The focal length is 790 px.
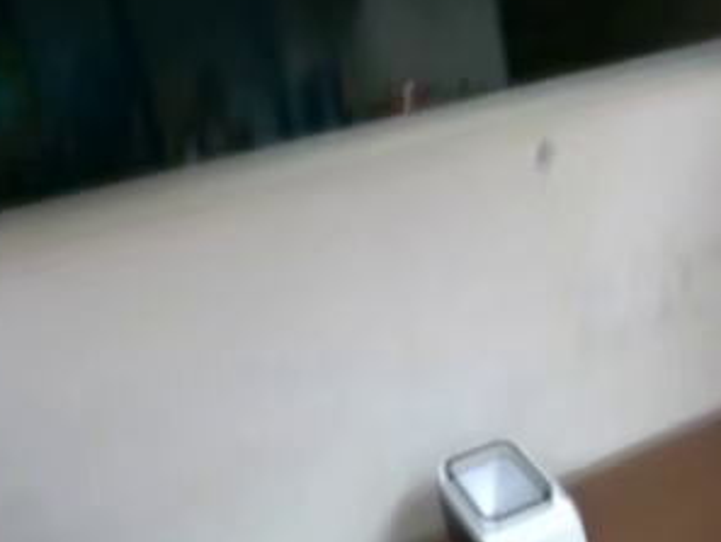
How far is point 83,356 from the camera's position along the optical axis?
0.628m

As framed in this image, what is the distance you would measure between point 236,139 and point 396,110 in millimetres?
143

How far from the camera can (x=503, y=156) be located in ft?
2.412

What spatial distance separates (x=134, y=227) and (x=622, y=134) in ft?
1.545

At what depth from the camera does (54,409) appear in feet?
2.047

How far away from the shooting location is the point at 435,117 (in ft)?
2.321

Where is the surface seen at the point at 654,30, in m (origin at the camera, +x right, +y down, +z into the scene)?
(0.288, -0.235, 0.775)

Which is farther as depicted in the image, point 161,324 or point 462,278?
point 462,278

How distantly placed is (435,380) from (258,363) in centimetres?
17.2

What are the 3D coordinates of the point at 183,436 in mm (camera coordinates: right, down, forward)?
(-148, 139, 662)

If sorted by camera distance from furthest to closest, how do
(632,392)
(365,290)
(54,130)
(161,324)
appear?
(632,392) → (365,290) → (161,324) → (54,130)

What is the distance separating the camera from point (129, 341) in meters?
0.638

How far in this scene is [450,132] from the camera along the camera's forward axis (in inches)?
28.09

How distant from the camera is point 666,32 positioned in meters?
0.780

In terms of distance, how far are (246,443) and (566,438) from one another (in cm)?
33.6

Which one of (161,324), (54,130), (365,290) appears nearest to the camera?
(54,130)

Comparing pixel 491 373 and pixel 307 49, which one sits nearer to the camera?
pixel 307 49

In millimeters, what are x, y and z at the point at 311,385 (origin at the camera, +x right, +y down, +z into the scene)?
(-42, 101, 696)

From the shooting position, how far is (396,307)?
2.348 ft

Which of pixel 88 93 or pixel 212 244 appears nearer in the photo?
pixel 88 93

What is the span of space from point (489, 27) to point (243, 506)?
1.566 feet

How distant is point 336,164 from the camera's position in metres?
0.681

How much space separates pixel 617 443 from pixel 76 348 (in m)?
0.553
